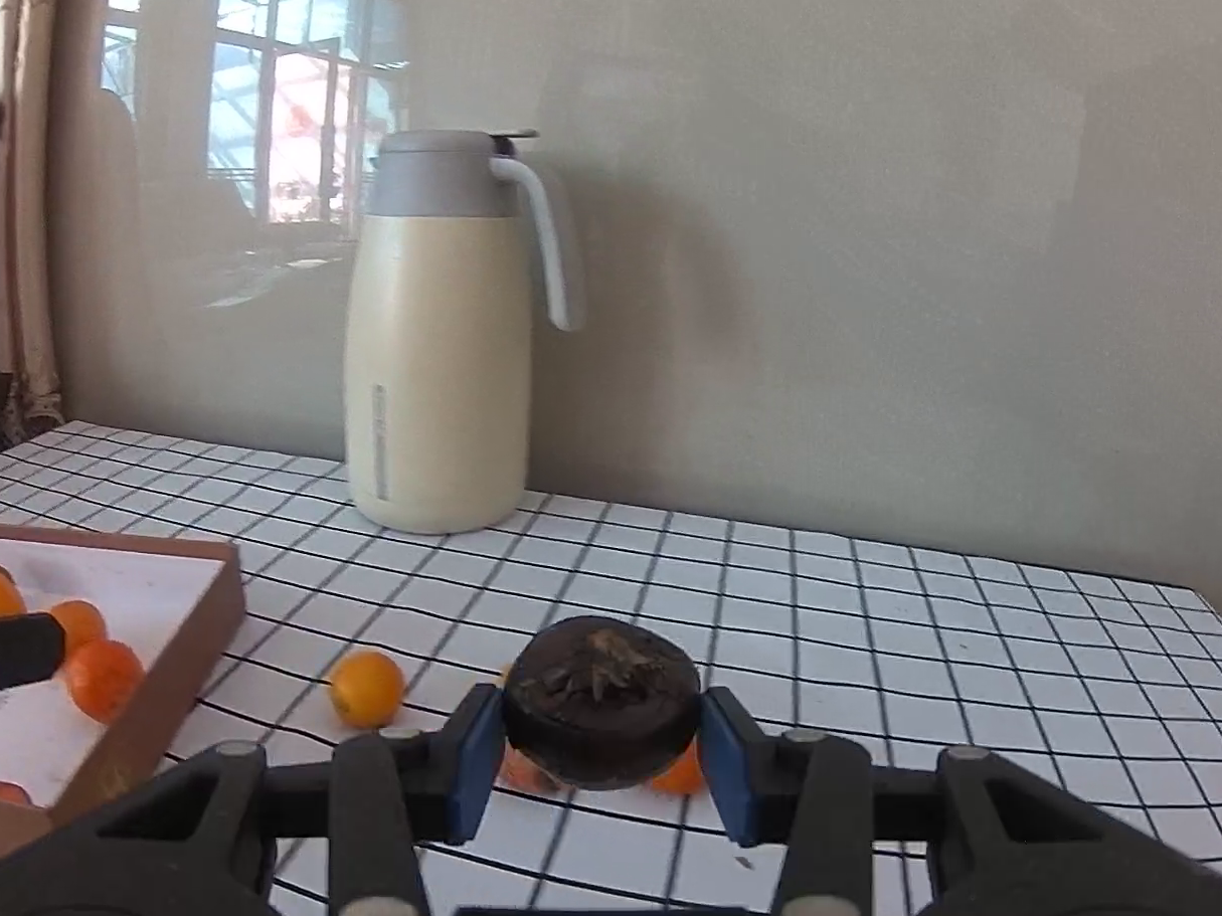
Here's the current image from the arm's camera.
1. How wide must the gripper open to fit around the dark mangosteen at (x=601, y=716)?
Approx. 3.7 cm
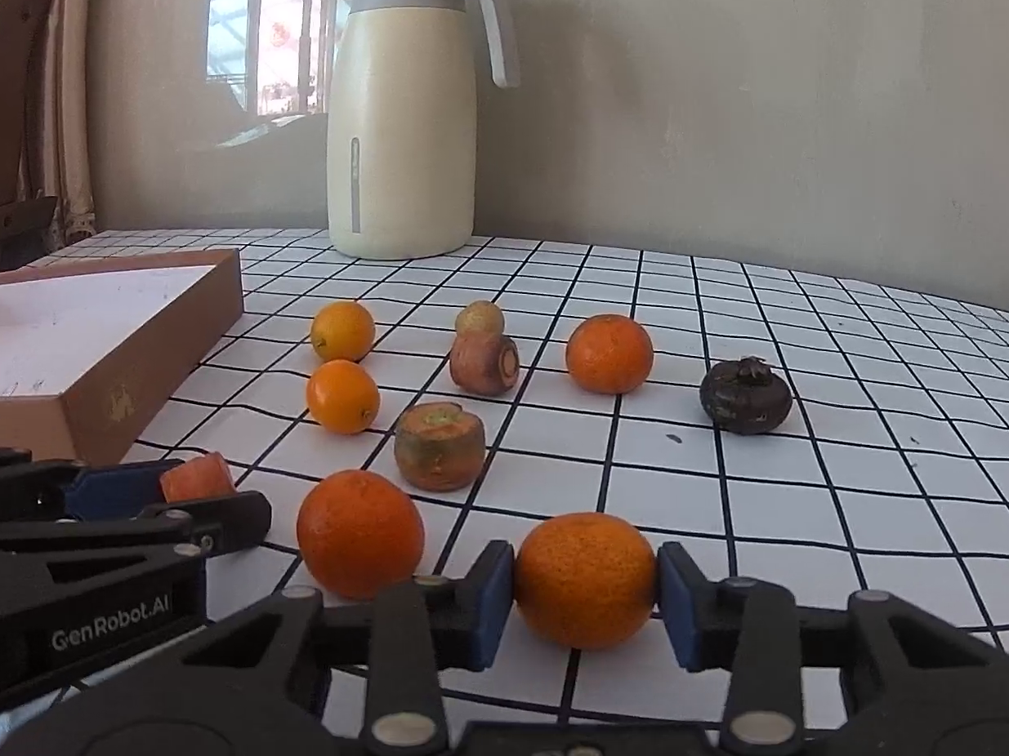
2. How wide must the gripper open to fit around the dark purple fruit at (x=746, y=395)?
Approx. 4.2 cm
